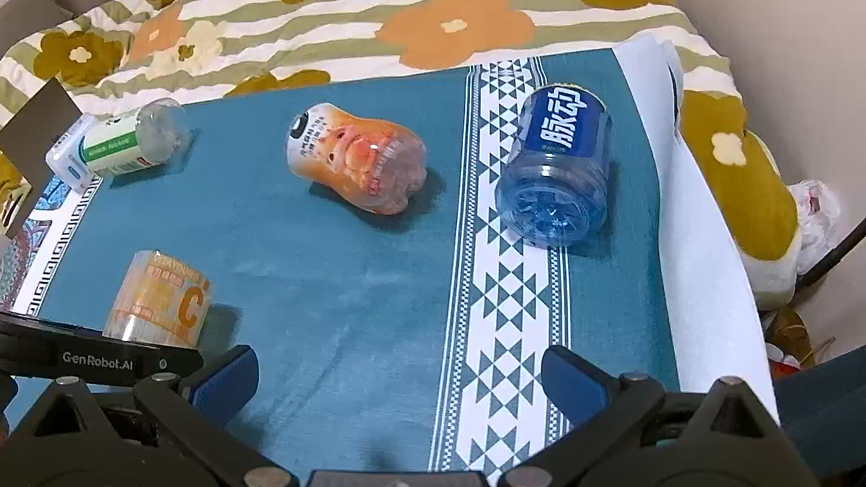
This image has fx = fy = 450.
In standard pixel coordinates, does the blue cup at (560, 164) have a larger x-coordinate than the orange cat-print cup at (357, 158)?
yes

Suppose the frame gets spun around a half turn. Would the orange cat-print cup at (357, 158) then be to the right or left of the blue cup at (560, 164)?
right

